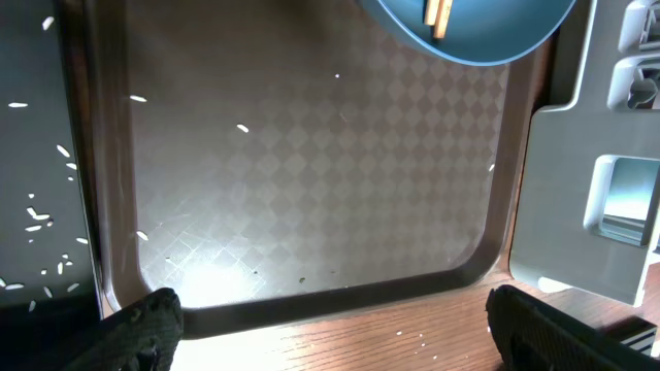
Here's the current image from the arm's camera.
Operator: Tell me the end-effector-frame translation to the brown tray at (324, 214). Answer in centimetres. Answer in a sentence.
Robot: The TCP reaches the brown tray at (324, 214) after a tool-frame translation of 0.5 cm left, 4.7 cm down and 12.8 cm forward.
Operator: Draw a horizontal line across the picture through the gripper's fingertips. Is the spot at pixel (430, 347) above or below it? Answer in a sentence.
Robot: The spot at pixel (430, 347) appears below the gripper's fingertips in the picture.
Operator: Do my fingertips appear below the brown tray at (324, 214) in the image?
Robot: Yep.
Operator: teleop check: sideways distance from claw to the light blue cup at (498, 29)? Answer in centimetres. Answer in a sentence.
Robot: Lining my fingers up with the light blue cup at (498, 29) takes a sideways move of 11.6 cm right.
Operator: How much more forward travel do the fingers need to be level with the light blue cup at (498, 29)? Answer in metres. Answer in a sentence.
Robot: Looking down the gripper's axis, the fingertips are behind the light blue cup at (498, 29) by 0.185 m.
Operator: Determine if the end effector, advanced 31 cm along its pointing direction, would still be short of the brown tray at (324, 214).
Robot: Nope
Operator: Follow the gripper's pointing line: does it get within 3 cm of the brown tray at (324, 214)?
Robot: Nope
